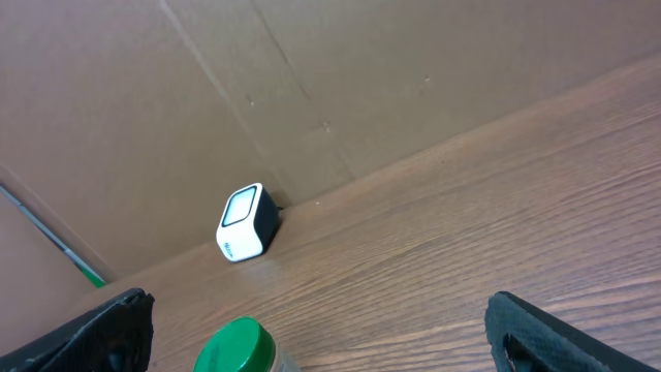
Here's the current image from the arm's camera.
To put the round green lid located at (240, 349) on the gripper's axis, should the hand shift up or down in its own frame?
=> Down
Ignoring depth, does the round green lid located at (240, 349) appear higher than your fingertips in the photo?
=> No
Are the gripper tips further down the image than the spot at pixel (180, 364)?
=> No
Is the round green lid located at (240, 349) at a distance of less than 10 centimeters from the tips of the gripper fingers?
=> No
